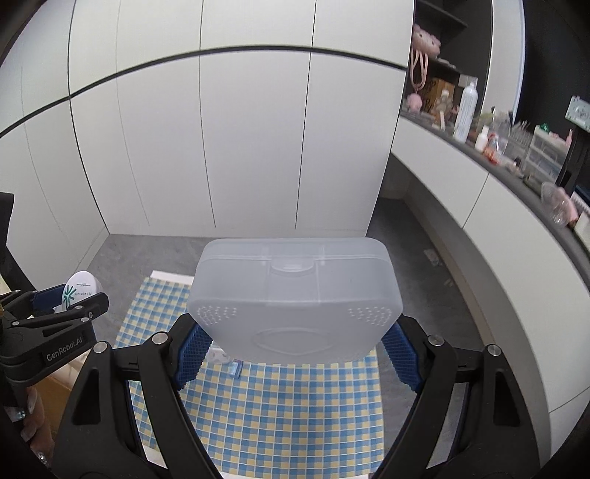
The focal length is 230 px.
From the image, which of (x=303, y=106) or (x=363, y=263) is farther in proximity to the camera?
(x=303, y=106)

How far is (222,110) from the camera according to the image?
2.789 ft

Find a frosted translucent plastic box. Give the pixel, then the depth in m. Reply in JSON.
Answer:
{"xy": [293, 295], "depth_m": 0.069}

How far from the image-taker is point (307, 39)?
2.193 feet

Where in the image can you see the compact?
[79,289]

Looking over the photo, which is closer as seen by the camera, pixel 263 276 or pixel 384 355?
pixel 263 276

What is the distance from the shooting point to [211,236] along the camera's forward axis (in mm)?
1307

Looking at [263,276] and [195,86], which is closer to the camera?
[263,276]

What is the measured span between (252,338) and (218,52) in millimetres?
1030

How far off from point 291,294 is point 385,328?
0.141 feet

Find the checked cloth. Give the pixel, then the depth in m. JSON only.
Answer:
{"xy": [276, 405], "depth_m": 0.328}

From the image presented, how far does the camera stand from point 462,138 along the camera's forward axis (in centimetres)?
57.4

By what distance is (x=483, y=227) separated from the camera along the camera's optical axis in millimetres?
454

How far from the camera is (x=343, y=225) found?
1305 mm

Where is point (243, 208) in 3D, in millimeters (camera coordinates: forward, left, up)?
(1194, 278, 130)

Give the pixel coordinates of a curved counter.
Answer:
(490, 165)

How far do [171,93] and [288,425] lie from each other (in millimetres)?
1199

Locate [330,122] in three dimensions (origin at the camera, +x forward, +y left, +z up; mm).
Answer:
(914, -153, 489)

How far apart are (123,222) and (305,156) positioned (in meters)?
1.236

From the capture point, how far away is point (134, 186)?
1042 mm

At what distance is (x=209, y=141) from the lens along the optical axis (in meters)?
0.938
